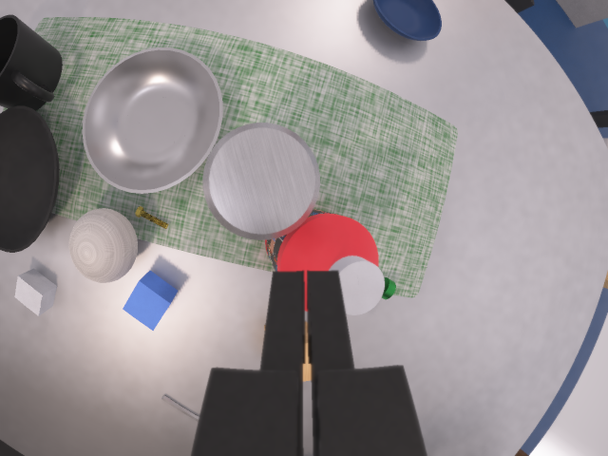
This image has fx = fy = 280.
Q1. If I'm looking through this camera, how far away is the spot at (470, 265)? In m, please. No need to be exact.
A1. Roughly 0.35 meters from the viewpoint.

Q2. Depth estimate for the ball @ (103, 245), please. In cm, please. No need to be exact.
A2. The depth is 18 centimeters.

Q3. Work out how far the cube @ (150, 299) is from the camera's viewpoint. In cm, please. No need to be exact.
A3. The depth is 22 centimeters.

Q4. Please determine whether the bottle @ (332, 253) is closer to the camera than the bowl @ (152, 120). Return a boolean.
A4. True

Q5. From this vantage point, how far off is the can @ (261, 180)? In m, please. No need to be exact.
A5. 0.15 meters from the camera.

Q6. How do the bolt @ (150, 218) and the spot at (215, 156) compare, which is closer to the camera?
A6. It looks like the spot at (215, 156) is nearer.

